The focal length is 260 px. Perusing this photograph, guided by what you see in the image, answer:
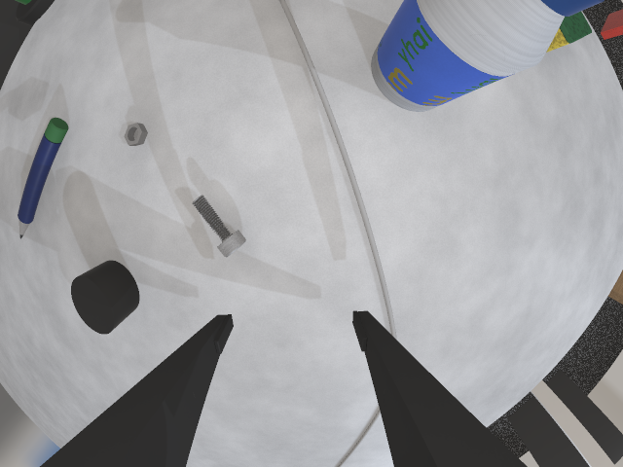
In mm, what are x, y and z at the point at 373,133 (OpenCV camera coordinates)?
(33, -54, 129)

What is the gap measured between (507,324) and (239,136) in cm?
24.1

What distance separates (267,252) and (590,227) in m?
0.293

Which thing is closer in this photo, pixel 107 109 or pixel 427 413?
pixel 427 413

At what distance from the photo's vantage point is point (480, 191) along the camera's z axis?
13.6cm

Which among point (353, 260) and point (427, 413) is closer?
point (427, 413)

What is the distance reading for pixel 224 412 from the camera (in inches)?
7.03

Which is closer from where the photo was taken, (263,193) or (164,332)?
(263,193)

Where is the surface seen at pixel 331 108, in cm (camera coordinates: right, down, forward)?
(1.1, -6.6, 12.6)

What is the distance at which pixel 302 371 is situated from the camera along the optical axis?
165mm

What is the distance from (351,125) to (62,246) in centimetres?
23.8

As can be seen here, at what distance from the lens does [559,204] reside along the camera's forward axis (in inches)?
5.43

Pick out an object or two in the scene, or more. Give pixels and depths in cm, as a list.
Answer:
- bottle (462, 46): 5.2 cm
- bolt (215, 223): 12.9 cm
- nut (131, 134): 12.4 cm
- marker (40, 171): 11.4 cm
- cylinder (105, 296): 11.7 cm

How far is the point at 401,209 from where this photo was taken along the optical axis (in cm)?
13.9

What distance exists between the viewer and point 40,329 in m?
0.166

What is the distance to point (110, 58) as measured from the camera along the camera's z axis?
0.364 feet

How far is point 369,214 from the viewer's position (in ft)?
0.458

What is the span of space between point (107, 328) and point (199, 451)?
8.13 inches
